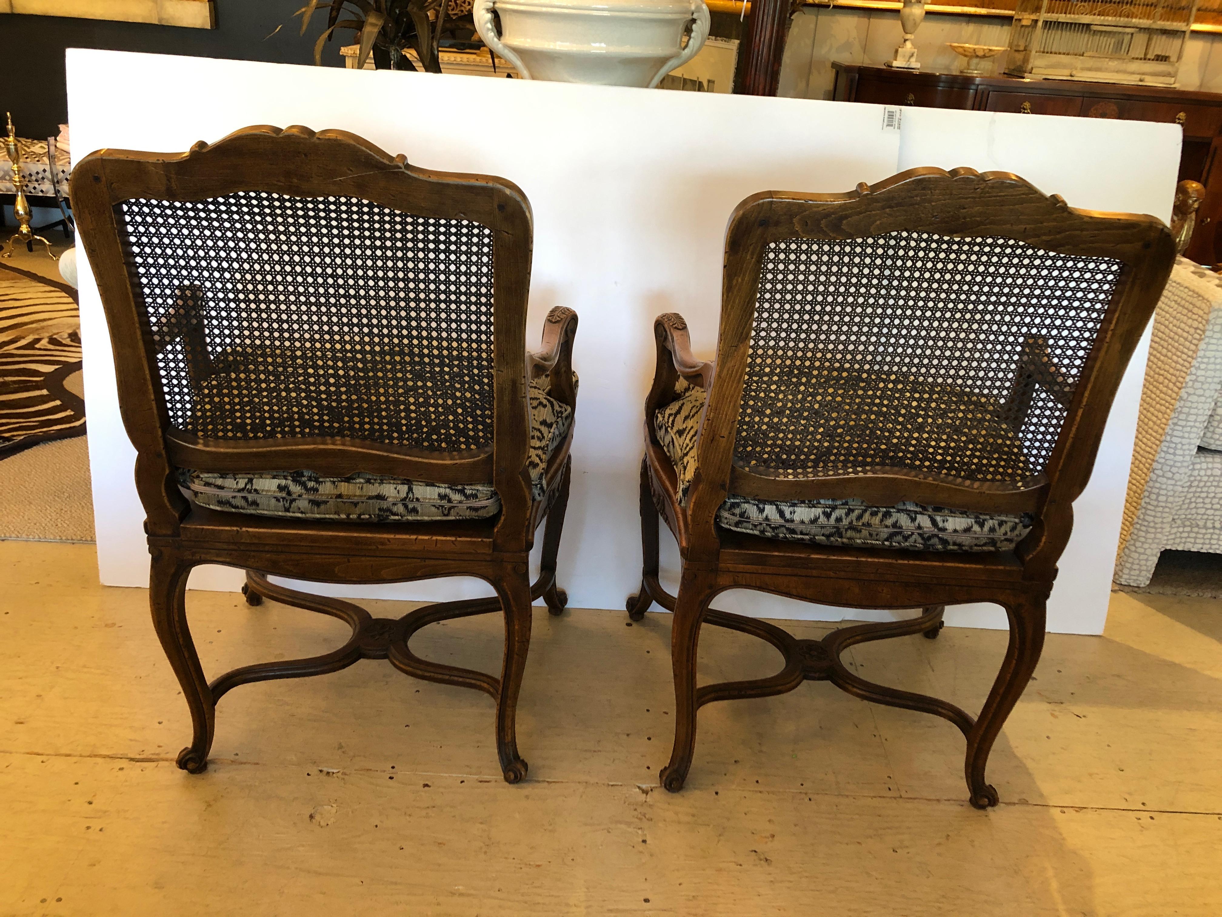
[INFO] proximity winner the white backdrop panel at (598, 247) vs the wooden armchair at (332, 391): the wooden armchair
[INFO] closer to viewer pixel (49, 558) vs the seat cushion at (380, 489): the seat cushion at (380, 489)
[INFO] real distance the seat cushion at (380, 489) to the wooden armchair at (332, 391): 0.6 ft
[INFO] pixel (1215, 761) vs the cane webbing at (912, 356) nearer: the cane webbing at (912, 356)
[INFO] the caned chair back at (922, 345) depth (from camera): 6.0 ft
